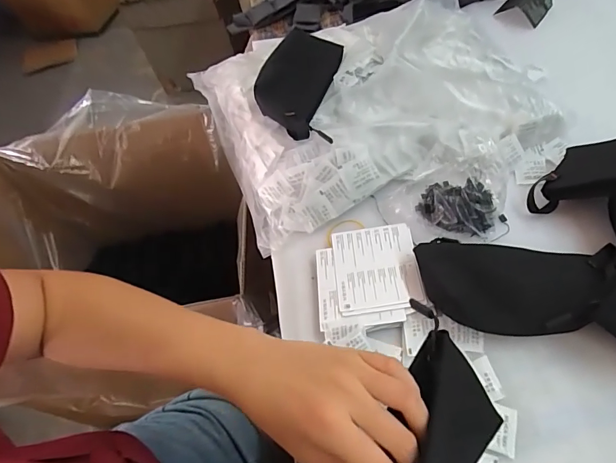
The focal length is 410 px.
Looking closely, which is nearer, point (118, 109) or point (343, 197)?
point (343, 197)

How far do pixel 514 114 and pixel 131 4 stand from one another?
1.754 m

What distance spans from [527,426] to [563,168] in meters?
0.298

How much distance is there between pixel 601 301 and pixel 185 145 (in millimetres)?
872

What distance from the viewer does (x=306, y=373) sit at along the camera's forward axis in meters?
0.256

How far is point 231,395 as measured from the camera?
28.7 cm

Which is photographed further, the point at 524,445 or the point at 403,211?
the point at 403,211

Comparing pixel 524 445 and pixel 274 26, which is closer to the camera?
pixel 524 445

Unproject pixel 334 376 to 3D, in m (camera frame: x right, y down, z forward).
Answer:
(0.017, 0.086, 0.249)

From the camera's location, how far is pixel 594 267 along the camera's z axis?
408mm

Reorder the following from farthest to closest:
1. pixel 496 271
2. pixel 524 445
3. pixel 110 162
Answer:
pixel 110 162
pixel 496 271
pixel 524 445

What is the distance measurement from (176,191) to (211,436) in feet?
2.579

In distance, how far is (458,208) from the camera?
0.464 m

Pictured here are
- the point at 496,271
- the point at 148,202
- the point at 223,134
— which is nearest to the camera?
the point at 496,271

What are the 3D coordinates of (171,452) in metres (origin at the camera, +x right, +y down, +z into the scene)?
(-0.120, 0.197, 0.395)

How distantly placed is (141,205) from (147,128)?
0.769 feet

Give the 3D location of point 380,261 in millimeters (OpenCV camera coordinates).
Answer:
(83, 33, 465)

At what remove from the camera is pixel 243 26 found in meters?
0.847

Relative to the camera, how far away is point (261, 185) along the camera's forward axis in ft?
1.762

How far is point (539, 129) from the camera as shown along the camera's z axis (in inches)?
20.46

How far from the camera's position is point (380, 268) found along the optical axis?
46.1cm

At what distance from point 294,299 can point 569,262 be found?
0.303 m

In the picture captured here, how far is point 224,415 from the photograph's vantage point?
461mm
